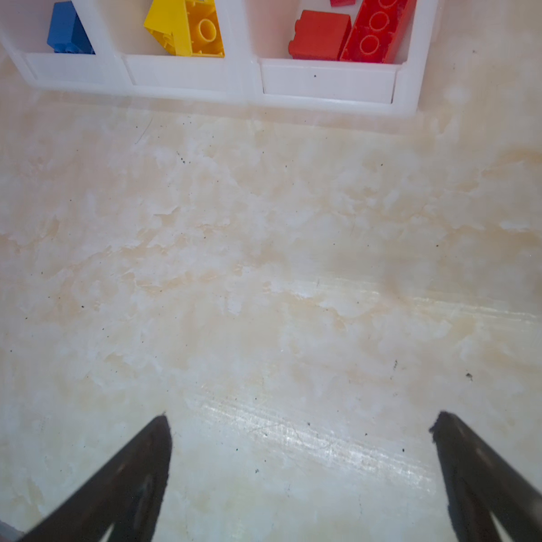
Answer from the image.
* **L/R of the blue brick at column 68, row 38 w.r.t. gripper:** Left.
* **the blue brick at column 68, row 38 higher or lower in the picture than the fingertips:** Higher.
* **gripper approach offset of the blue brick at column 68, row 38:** 27.4 centimeters.
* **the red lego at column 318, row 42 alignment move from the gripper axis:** 1.5 centimeters to the right; 12.1 centimeters up.
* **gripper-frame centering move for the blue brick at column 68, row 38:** 21.1 centimeters to the left; 13.2 centimeters up.
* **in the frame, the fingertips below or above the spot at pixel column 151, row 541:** Above.
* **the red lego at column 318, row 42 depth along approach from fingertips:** 20.8 centimeters.
